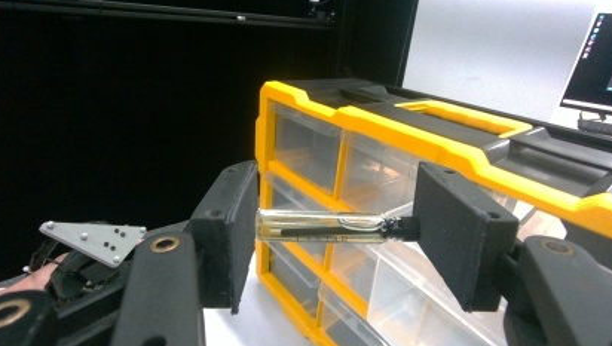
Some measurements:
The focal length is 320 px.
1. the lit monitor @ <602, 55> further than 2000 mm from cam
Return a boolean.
false
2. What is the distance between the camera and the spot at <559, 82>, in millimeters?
I'd estimate 1389 mm.
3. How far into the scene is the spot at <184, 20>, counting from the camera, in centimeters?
Roughly 100.6 cm from the viewpoint.
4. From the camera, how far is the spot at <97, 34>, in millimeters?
Around 884 mm.
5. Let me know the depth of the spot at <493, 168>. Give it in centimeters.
21.0 cm, roughly.
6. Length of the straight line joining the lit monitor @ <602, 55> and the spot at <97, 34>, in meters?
Close to 1.813 m.
